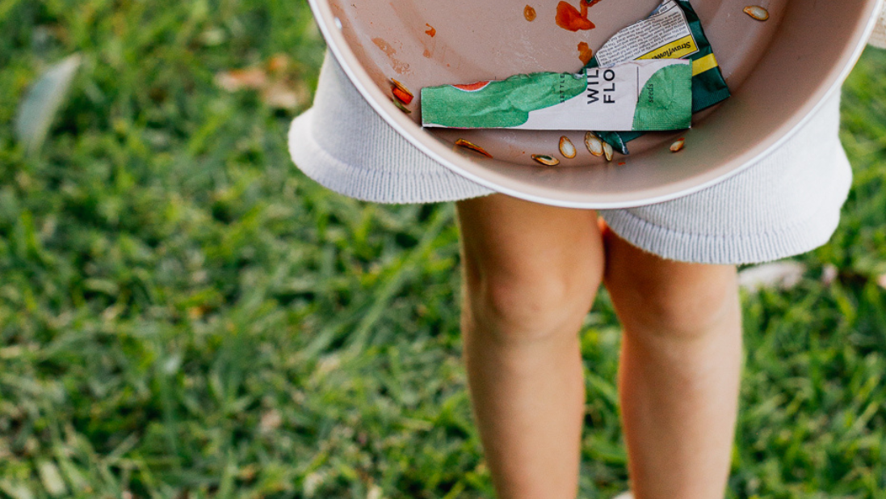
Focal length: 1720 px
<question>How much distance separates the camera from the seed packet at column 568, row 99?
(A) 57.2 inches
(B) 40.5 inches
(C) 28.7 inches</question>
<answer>(C)</answer>
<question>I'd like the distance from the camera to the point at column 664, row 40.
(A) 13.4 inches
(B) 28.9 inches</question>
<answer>(B)</answer>
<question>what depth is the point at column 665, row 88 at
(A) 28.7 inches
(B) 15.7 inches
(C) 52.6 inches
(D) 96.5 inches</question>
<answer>(A)</answer>
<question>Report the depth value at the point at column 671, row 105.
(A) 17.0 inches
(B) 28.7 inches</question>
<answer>(B)</answer>
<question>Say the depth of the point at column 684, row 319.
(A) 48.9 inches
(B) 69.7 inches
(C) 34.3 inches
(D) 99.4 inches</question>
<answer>(C)</answer>
